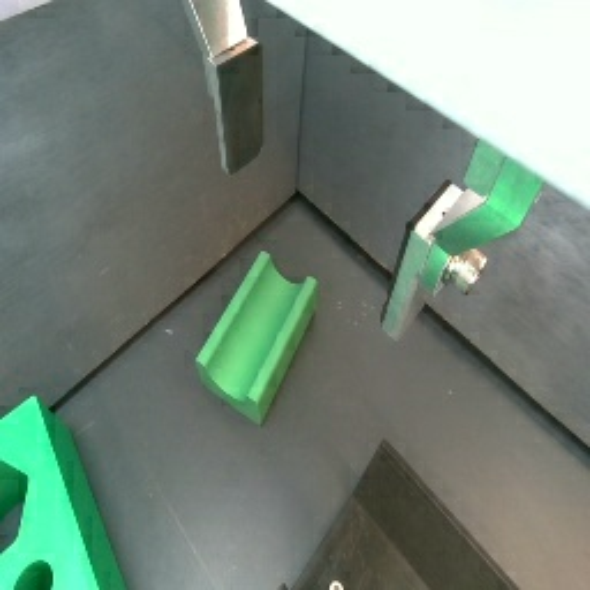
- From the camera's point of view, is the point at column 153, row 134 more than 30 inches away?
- Nope
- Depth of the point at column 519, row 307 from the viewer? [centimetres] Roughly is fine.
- The distance between the lens and the point at column 519, row 307 is 30 centimetres.
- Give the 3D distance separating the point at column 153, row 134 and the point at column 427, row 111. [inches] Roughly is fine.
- The straight-line distance between the point at column 153, row 134 and the point at column 427, row 111 is 10 inches.
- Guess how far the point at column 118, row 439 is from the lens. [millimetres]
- Relative to the camera, the point at column 118, row 439 sits at a depth of 291 millimetres.
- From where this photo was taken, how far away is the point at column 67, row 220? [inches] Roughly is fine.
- The point at column 67, row 220 lies at roughly 12 inches from the camera.
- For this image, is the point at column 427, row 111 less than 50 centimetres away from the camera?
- Yep
